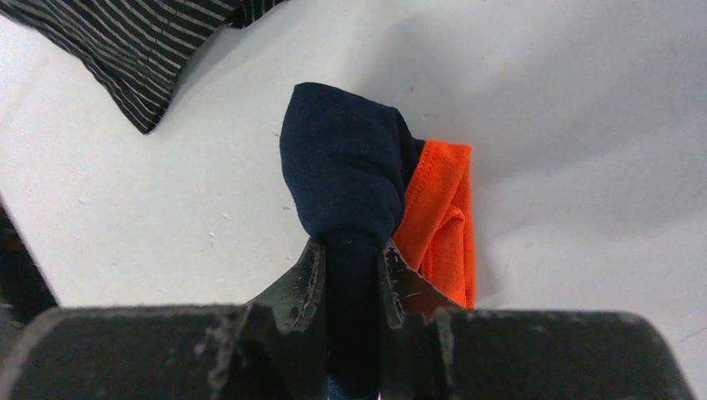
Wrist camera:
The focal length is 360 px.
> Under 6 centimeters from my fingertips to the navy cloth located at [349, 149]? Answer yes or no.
yes
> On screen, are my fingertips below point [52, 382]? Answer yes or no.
no
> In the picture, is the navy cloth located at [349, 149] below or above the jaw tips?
above
